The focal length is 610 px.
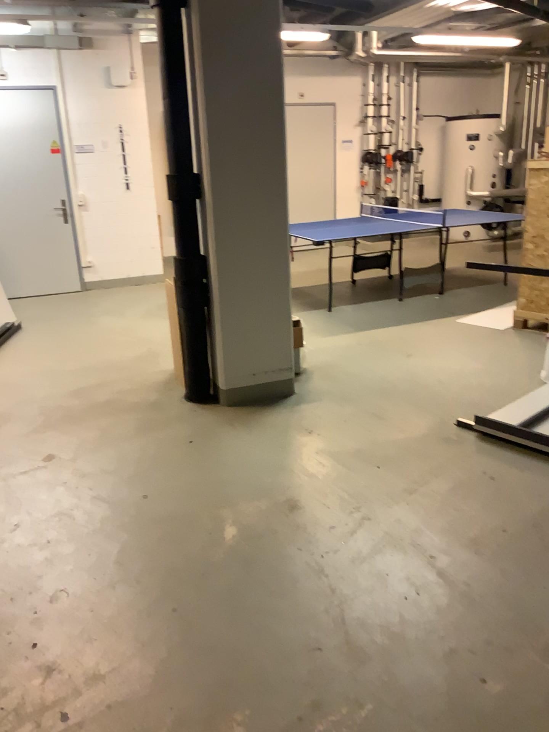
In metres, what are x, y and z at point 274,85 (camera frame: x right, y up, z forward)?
(0.01, 1.52, 3.41)

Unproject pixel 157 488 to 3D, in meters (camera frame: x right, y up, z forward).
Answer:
(-0.56, -0.63, 2.94)

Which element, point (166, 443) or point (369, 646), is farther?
point (166, 443)

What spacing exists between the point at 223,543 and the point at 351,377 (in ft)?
6.79

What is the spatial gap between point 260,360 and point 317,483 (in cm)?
115

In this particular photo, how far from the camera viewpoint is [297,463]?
124 inches

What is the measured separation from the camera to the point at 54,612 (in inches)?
85.2

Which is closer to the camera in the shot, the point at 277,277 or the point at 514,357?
the point at 277,277

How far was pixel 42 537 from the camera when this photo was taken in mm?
2596

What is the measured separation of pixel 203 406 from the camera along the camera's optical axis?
153 inches

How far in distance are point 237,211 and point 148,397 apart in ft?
4.49

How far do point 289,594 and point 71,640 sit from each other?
0.75 metres

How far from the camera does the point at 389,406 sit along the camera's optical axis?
3.81m

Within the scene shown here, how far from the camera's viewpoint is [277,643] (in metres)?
1.98

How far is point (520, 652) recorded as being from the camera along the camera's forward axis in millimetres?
1918

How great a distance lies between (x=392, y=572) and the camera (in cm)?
231

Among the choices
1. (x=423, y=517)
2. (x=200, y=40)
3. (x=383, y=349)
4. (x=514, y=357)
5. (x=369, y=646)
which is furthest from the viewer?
(x=383, y=349)

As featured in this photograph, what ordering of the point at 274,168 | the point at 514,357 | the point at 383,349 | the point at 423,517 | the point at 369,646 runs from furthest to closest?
1. the point at 383,349
2. the point at 514,357
3. the point at 274,168
4. the point at 423,517
5. the point at 369,646

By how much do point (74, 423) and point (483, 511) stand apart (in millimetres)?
2388

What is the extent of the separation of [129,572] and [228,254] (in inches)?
77.3

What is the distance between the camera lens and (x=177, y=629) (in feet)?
6.76

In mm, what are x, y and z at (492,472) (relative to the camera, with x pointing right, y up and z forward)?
(1075, -560, 3000)

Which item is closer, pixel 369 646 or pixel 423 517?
pixel 369 646
